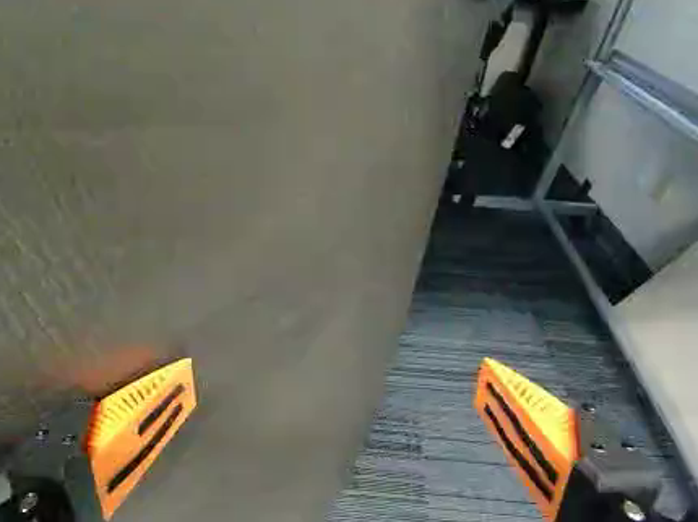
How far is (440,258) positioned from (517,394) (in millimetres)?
1484

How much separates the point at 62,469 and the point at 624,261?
190.3 centimetres

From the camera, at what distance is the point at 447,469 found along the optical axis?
0.967m

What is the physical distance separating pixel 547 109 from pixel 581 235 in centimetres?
103.2

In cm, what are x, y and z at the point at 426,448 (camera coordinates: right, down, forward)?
(19.9, 49.2, 100.2)

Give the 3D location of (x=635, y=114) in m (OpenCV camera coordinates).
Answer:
(1.150, -0.589, 1.663)

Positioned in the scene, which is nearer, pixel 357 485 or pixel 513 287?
pixel 357 485

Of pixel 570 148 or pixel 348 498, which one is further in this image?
pixel 570 148

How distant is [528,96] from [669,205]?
3.783ft

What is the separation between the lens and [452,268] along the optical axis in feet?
5.120

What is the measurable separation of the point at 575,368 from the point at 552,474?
51.85 inches

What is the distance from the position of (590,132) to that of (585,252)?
2.169 feet

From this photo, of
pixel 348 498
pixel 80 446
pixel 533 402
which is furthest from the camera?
pixel 348 498

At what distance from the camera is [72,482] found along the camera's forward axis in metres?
0.101

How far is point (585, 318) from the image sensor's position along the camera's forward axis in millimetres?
1413

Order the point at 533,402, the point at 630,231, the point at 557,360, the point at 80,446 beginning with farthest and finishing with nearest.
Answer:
the point at 630,231 → the point at 557,360 → the point at 533,402 → the point at 80,446

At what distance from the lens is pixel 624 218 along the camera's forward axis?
1666 mm

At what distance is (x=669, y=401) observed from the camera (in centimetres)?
111.3

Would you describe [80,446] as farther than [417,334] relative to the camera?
No

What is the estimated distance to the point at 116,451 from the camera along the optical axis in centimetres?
12.3

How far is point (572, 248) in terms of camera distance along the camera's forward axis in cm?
156.5

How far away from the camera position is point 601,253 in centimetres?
168.7

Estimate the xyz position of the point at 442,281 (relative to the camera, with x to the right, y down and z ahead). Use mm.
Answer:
(348, 80, 1498)
